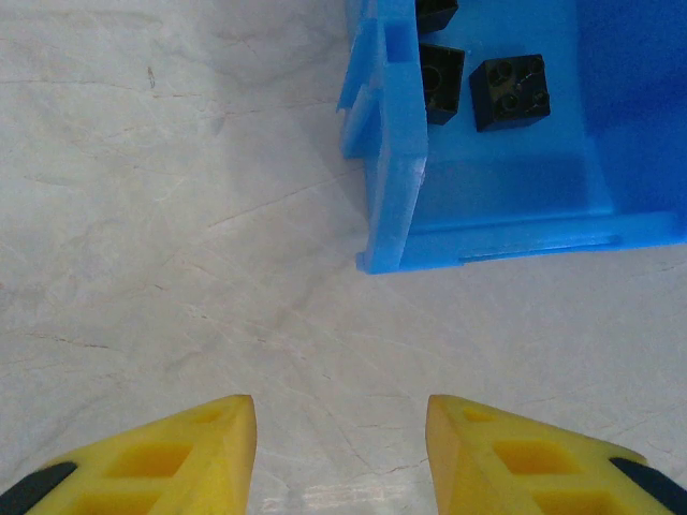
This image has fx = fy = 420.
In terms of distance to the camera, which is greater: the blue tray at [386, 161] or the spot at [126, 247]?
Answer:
The spot at [126, 247].
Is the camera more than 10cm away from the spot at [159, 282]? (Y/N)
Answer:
Y.
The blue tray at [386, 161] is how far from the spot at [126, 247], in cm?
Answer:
15.5cm.
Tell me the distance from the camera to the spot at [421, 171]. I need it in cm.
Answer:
12.4cm.
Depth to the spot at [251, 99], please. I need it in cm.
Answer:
22.0cm.
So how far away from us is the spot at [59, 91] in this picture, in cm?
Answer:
21.0cm.
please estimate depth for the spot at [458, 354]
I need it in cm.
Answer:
23.3cm.
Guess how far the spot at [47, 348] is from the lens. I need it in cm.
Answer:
21.0cm.
